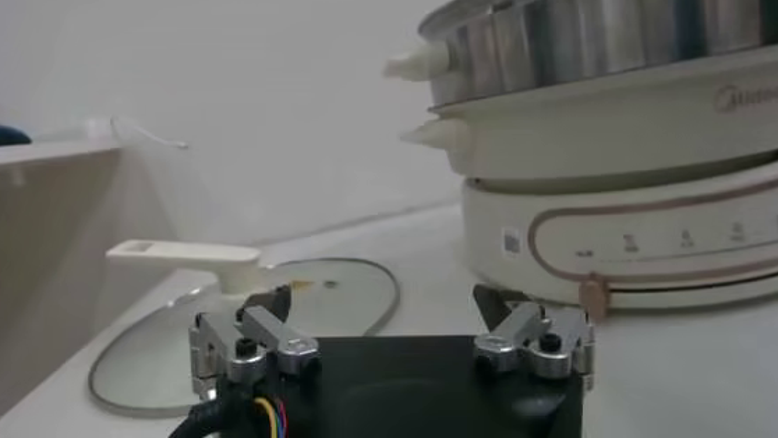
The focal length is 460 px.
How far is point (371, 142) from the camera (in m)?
0.720
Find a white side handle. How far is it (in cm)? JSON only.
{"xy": [233, 262], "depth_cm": 42.3}
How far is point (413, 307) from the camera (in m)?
0.397
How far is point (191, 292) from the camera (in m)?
0.574
